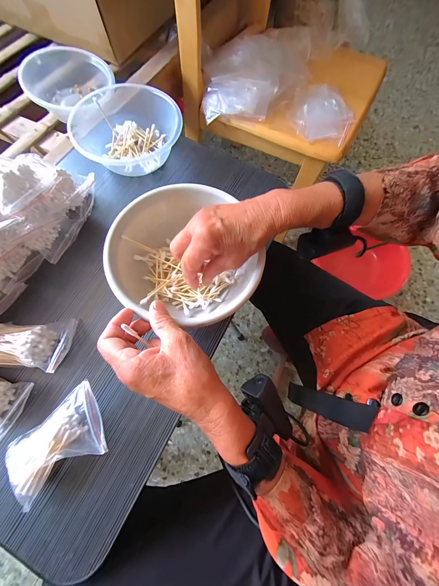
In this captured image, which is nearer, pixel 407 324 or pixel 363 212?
pixel 363 212

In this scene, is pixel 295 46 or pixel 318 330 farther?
pixel 295 46

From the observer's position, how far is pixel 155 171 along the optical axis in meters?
0.402

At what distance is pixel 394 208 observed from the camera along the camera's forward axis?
10.19 inches

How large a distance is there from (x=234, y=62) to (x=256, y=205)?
21.85 inches

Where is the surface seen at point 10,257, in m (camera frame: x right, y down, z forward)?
(-0.284, -0.048, 0.318)

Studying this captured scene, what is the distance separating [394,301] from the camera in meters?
0.867

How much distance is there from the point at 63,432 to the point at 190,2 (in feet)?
2.338

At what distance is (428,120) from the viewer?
116.7 cm

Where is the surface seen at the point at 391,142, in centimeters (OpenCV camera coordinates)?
(82.3, -71.9, 112.0)

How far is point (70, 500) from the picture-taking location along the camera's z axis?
25.7 centimetres

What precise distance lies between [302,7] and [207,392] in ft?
4.805

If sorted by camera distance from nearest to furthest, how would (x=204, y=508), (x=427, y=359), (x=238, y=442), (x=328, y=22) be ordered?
(x=238, y=442) → (x=427, y=359) → (x=204, y=508) → (x=328, y=22)

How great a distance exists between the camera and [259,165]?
1066 millimetres

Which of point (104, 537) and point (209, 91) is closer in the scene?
point (104, 537)

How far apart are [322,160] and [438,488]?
0.591 metres

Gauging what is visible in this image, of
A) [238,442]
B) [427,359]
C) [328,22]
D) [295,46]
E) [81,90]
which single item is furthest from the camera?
[328,22]

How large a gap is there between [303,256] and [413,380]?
0.563 ft

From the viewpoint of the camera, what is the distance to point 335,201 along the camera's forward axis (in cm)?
24.7

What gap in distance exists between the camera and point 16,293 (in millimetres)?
312

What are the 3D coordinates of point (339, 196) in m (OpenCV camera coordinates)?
(0.127, -0.102, 0.248)

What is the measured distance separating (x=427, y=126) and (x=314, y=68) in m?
0.969

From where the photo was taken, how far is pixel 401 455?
0.194 meters
